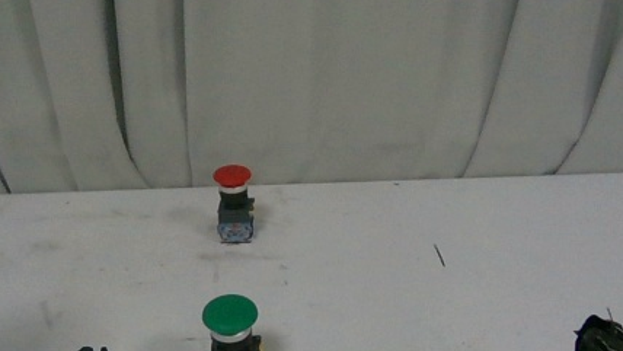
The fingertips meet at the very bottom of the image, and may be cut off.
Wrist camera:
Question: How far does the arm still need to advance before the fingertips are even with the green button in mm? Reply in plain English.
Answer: The fingertips would draw even with the green button after a forward move of 233 mm.

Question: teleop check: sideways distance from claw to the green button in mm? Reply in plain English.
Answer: The lateral offset of the green button from the gripper fingertips is 35 mm to the left.

